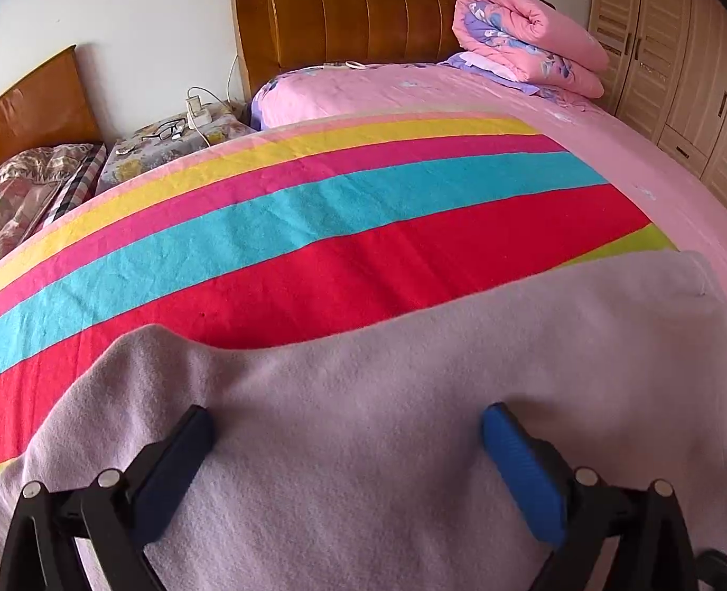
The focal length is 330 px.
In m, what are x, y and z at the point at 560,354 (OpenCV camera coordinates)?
(0.084, 0.023, 0.119)

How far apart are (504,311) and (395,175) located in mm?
134

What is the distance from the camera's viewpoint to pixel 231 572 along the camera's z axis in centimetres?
6.6

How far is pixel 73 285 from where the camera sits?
155mm

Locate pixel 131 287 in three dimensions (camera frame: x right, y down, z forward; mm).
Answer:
(-134, -7, 154)

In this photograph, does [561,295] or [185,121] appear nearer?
[561,295]

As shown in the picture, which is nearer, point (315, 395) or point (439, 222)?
point (315, 395)

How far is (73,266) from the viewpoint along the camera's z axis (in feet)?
0.55

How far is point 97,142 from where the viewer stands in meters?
0.84

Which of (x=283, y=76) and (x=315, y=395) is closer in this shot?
(x=315, y=395)

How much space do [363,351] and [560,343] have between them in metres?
0.09

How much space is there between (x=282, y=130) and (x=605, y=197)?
0.32m

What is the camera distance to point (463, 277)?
16.4 centimetres

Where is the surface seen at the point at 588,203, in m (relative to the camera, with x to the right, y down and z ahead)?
(0.200, -0.085, 0.231)

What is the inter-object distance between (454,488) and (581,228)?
0.21 meters

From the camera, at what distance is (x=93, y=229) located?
191 millimetres

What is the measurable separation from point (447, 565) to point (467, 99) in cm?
93.7

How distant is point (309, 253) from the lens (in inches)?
6.70

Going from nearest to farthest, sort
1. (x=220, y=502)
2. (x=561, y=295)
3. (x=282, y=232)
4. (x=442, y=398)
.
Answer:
(x=220, y=502)
(x=442, y=398)
(x=561, y=295)
(x=282, y=232)

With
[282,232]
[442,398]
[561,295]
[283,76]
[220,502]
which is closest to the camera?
[220,502]

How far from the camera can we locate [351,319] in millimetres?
145

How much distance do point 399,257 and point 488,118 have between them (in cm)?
28.9

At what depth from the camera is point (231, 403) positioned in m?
0.10
